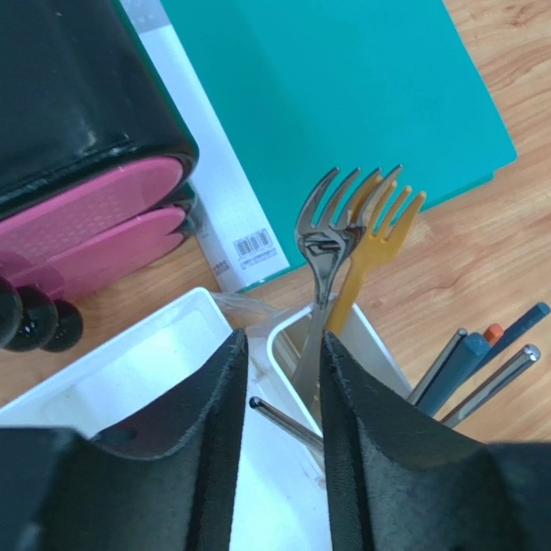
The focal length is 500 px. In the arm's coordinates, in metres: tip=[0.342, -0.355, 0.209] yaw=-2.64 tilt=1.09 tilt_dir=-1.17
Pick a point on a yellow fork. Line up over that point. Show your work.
Yellow fork: pixel (381, 235)
Spot straight below the gripper: (259, 352)
Offset right in the image ≈ 0.041 m
Offset up in the image ≈ 0.043 m
Image right, in the arm's axes = (cos(yaw), sin(yaw)) = (cos(-2.64), sin(-2.64)) = (-0.877, -0.481)
Image up, in the arm's axes = (-sin(yaw), cos(yaw)) = (0.481, -0.877)
Move = offset right × image right + offset up × image up = 0.041 × (-0.877, -0.481) + 0.043 × (0.481, -0.877) = (-0.015, -0.057) m
Target = tip + move = (0.342, -0.355) + (-0.015, -0.057) = (0.327, -0.412) m
Distance to move = √((-0.015)² + (-0.057)²) = 0.059 m
Lined up before the move (within 0.02 m)? 0.059 ≥ 0.02, so no
